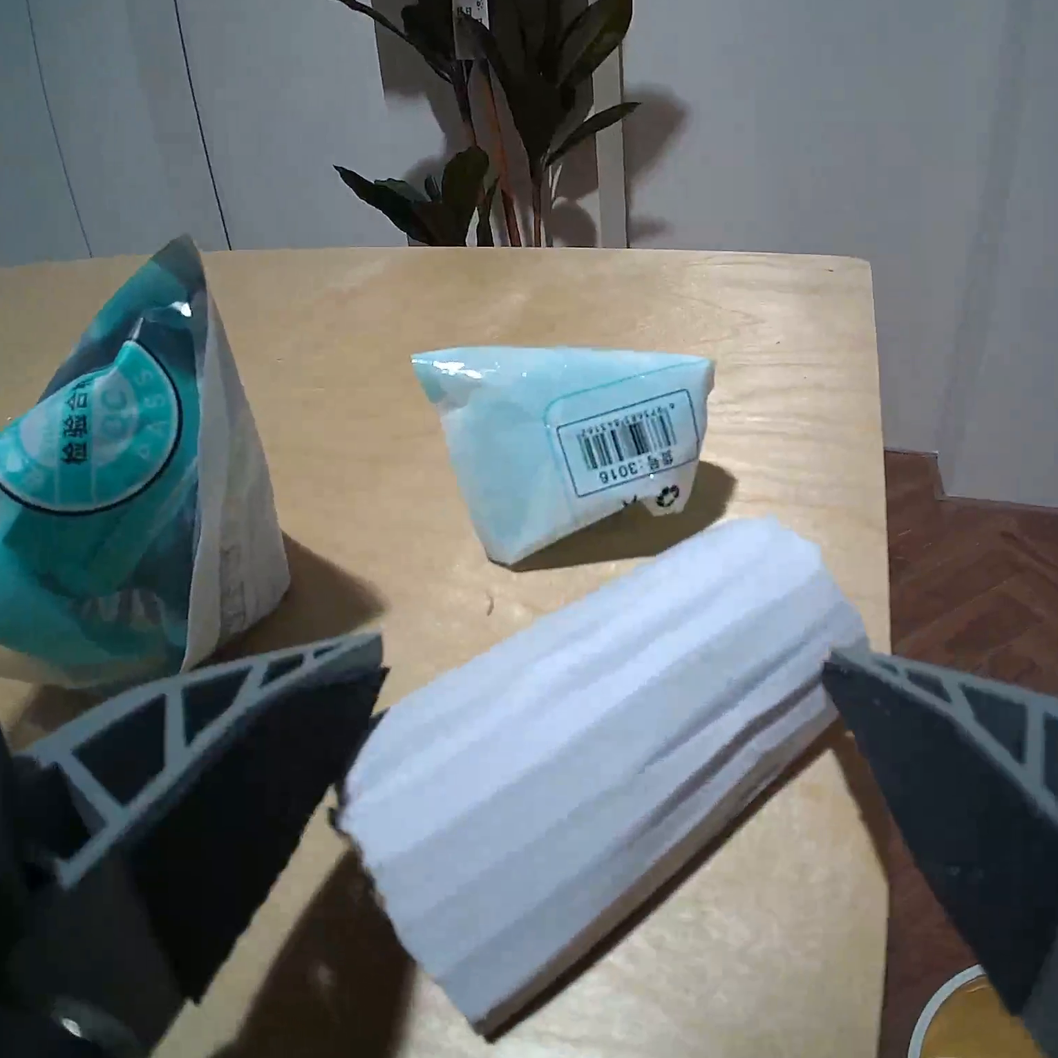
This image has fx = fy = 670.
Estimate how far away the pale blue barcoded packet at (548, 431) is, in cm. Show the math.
Actual size: about 7.4 cm
Opposite edges: (452, 462), (712, 381)
Size in pixels = sqrt((712 - 452)^2 + (462 - 381)^2) = 272 px
Depth = focal length * actual size / size in pixels = 670 * 7.4 / 272 = 18.2 cm
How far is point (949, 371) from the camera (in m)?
1.524
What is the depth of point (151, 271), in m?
0.130
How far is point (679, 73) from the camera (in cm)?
140.3
